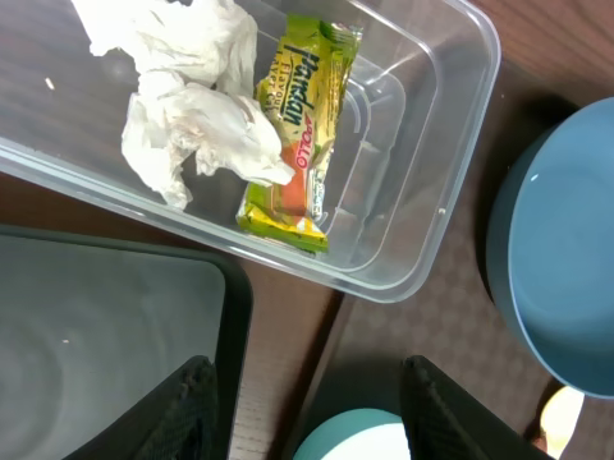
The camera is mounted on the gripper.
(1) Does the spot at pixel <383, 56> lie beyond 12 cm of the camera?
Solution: Yes
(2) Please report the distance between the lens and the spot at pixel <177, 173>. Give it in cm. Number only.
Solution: 21.4
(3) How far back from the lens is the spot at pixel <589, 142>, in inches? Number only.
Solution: 12.0
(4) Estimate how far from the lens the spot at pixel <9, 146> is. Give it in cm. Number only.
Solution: 21.3
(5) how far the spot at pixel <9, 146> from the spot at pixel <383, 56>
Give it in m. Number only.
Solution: 0.217
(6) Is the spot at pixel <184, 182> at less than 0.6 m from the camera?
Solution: Yes
